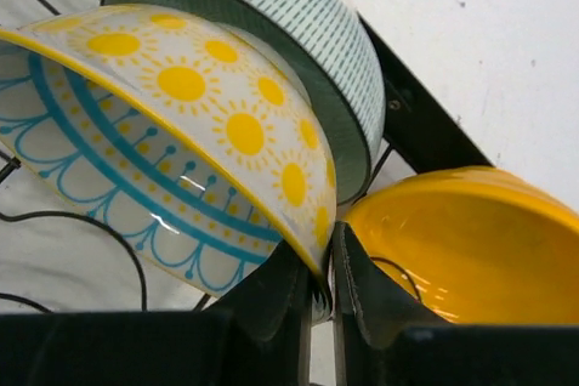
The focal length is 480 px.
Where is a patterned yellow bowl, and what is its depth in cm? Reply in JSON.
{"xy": [148, 113], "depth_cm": 9.5}
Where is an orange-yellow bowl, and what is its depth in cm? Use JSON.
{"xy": [450, 225], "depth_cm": 23.6}
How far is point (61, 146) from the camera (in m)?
0.16
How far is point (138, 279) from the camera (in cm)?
21.3
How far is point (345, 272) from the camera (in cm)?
9.9
